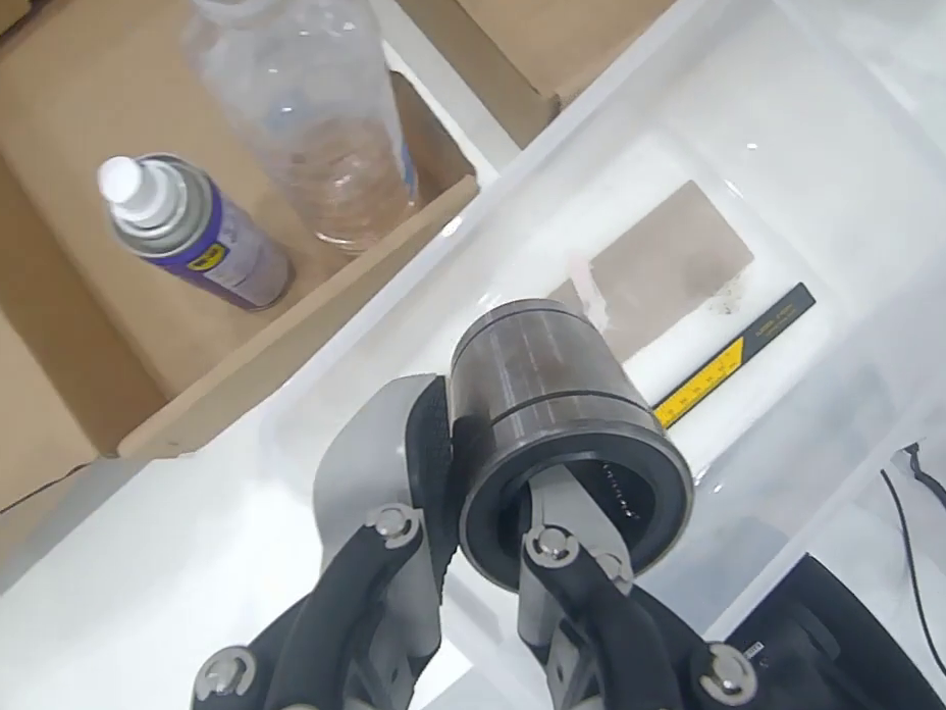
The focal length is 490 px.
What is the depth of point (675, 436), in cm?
28.8
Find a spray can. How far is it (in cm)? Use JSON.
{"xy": [167, 210], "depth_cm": 18.1}
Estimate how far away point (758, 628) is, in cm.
75.3
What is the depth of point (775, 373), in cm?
28.9
